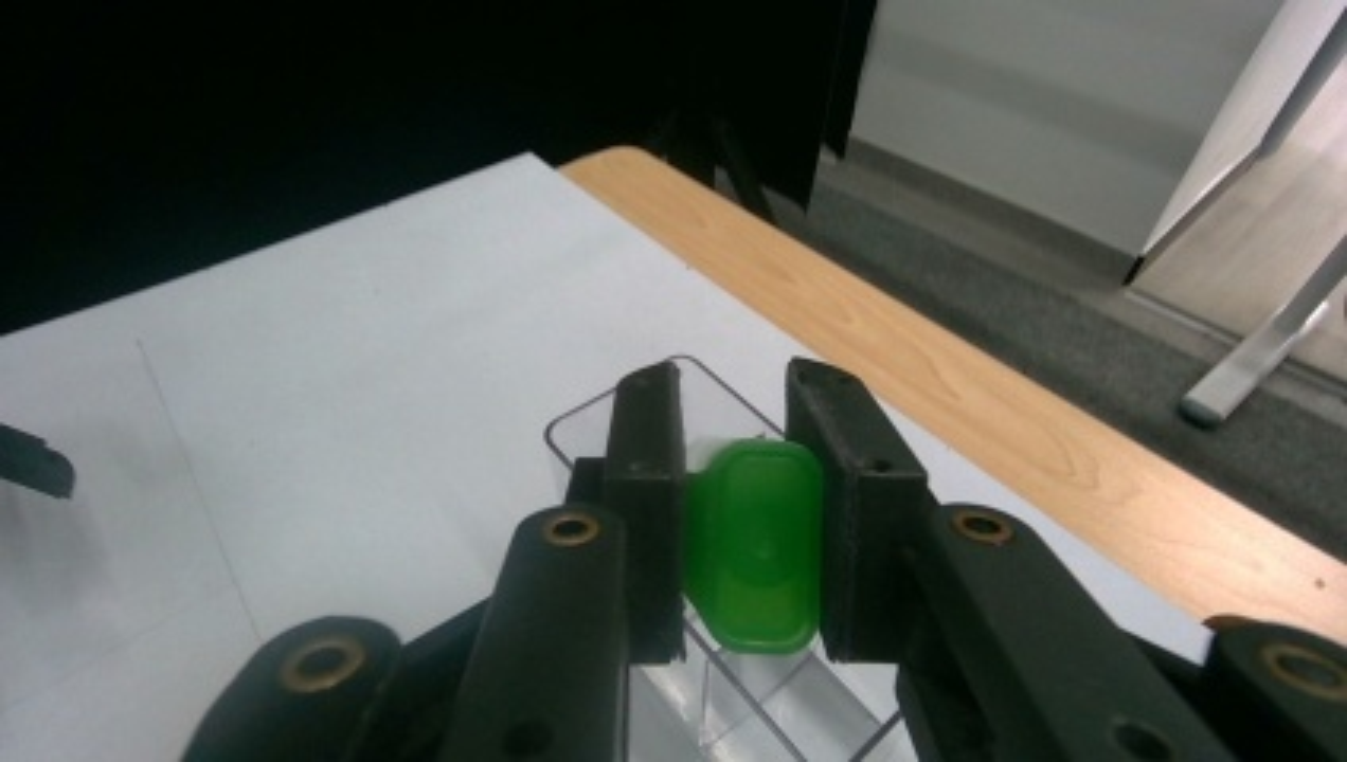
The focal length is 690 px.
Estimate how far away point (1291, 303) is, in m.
1.238
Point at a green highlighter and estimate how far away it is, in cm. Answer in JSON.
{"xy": [754, 496], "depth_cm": 8.4}
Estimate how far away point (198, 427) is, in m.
0.352
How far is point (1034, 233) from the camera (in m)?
1.493
